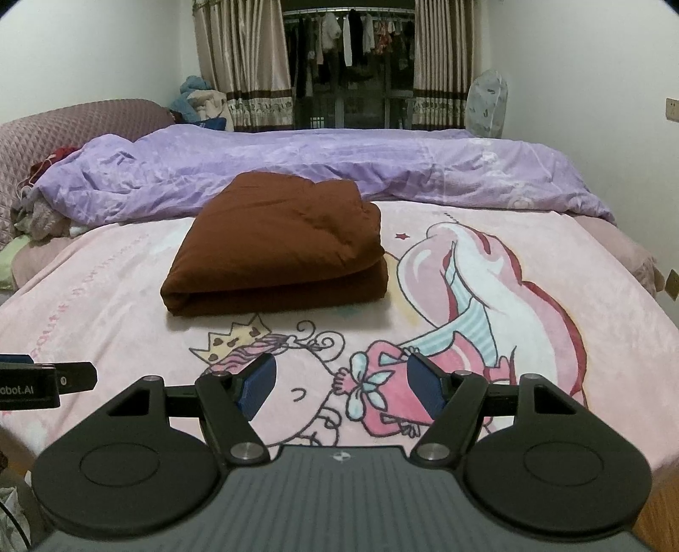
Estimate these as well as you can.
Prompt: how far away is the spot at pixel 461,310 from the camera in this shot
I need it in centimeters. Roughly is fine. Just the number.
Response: 37

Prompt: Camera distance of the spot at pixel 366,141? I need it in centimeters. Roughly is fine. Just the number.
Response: 90

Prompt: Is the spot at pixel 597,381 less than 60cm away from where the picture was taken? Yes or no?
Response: yes

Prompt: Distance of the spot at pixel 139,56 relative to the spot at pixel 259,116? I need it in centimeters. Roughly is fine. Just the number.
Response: 122

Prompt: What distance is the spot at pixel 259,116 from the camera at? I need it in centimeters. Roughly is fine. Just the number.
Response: 228

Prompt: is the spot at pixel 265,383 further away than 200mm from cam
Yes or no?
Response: no

